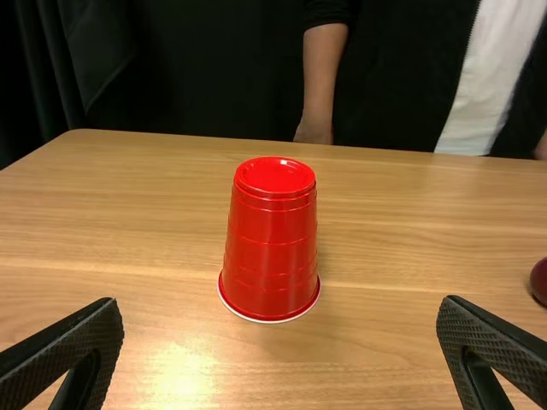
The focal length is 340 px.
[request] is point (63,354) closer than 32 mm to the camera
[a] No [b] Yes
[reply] a
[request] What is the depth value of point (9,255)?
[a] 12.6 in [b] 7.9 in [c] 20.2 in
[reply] a
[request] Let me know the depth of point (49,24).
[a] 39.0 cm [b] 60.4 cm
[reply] b
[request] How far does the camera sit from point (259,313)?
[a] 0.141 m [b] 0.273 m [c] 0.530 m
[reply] b
